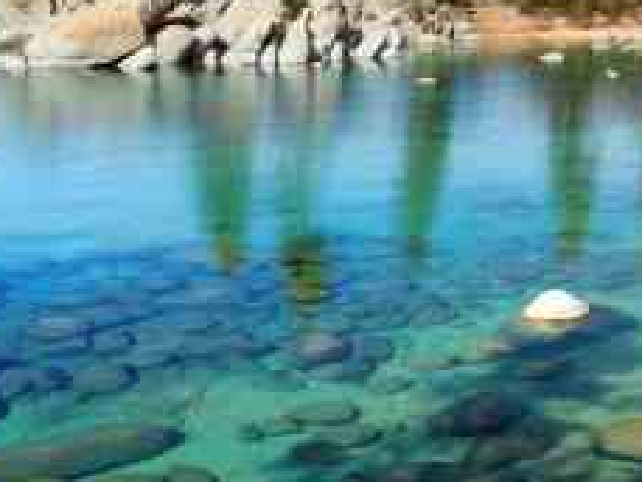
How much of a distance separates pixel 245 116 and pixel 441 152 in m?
8.65

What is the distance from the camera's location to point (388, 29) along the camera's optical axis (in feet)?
182

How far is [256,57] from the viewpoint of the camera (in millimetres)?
51741

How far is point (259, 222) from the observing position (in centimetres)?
2250

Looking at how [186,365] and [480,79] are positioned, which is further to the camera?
[480,79]

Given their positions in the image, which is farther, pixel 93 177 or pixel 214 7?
pixel 214 7

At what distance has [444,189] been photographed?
25.3 m

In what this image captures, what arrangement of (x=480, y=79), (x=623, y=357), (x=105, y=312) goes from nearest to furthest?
(x=623, y=357) → (x=105, y=312) → (x=480, y=79)

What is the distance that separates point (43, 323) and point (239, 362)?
3.01 meters

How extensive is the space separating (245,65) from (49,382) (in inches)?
1507

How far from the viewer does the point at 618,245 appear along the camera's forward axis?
20.0 meters

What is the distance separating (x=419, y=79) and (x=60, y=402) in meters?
32.9

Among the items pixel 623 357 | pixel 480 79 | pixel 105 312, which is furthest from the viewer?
pixel 480 79

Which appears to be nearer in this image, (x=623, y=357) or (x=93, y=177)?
(x=623, y=357)

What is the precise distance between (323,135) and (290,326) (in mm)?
16992

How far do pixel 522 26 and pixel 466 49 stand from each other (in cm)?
1002

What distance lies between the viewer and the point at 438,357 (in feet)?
48.1

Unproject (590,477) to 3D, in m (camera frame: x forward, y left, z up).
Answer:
(11.01, -2.17, -1.91)

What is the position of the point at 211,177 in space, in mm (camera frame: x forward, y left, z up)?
(27063, 2081, 1242)

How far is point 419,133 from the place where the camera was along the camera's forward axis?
32878 millimetres

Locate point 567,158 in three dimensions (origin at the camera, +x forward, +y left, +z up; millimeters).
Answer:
(28464, -5192, 1733)

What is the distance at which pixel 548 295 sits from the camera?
53.0ft

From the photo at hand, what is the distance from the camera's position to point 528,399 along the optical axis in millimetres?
13098
